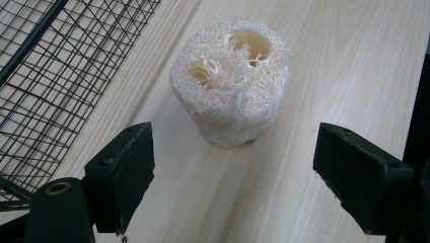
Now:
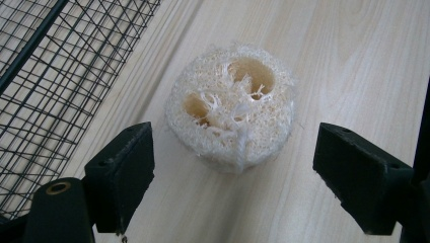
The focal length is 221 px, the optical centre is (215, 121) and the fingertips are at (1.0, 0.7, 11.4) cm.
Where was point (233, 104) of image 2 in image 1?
[233, 69]
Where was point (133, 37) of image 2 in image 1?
[133, 34]
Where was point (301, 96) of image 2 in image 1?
[299, 79]
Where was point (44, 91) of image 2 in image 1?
[48, 82]
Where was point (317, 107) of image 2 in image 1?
[315, 90]
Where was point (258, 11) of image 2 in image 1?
[259, 0]
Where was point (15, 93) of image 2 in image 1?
[21, 83]
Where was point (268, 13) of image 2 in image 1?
[269, 2]
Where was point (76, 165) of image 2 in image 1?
[76, 155]
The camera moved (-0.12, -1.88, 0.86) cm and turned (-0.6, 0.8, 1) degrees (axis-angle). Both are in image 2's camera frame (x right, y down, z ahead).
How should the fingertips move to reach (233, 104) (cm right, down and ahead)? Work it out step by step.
In image 1: (233, 69)
Lens distortion: small
Corrected for the turn = (233, 69) rotated by (0.6, -0.8, -1) degrees = (229, 66)
Parallax in y = 66 - 104 = -38 px
Pixels from centre = 66 - 121 = -55 px
Depth = (focal length * move down - pixels from centre * move ahead) / parallax = (221 * (-1.88) - (-55) * 0.86) / (-38) = (-415.48 - (-47.3)) / (-38) = -368.18 / (-38) = 9.7 cm
Right of the camera = (x - centre x) * depth / focal length = (233 - 215) * 9.7 / 221 = 0.8 cm
Down from the camera = (y - centre y) * depth / focal length = (104 - 121) * 9.7 / 221 = -0.7 cm
Offset = (right, down, depth) - fingertips = (0.8, -0.7, 9.7) - (1.0, 0.7, 11.4) = (-0.2, -1.4, -1.7) cm
Between the fingers? no
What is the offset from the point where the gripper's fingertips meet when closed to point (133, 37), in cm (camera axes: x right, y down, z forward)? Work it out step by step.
In image 1: (133, 34)
Lens distortion: small
Corrected for the turn = (133, 34) rotated by (0.6, -0.8, -1) degrees = (128, 32)
Parallax in x = 128 - 133 = -5 px, too small to triangulate
Estimated depth ≈ 19.9 cm
Right of the camera = (x - centre x) * depth / focal length = (133 - 215) * 19.9 / 221 = -7.4 cm
Down from the camera = (y - centre y) * depth / focal length = (37 - 121) * 19.9 / 221 = -7.6 cm
Offset = (right, down, depth) - fingertips = (-7.4, -7.6, 19.9) - (1.0, 0.7, 11.4) = (-8.4, -8.3, 8.5) cm
Between the fingers? no
